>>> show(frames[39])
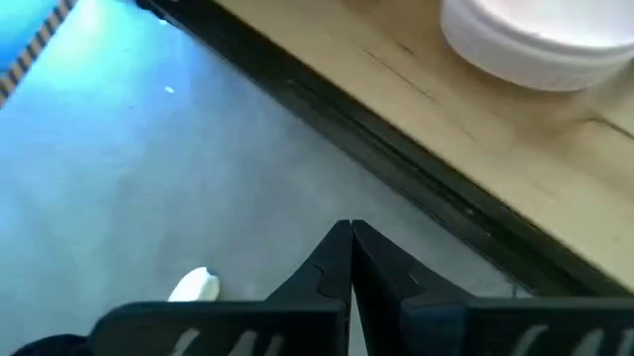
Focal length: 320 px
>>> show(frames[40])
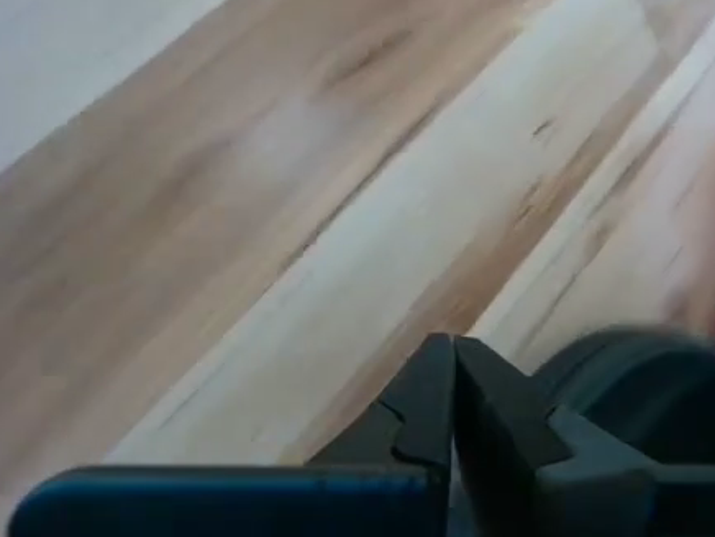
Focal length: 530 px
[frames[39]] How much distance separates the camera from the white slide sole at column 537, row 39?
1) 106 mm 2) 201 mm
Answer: 1)
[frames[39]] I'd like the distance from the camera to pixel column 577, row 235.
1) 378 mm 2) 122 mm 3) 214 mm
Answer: 2)
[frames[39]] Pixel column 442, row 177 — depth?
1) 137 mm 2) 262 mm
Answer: 1)
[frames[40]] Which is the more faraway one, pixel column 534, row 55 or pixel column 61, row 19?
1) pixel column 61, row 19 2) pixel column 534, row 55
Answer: 2)
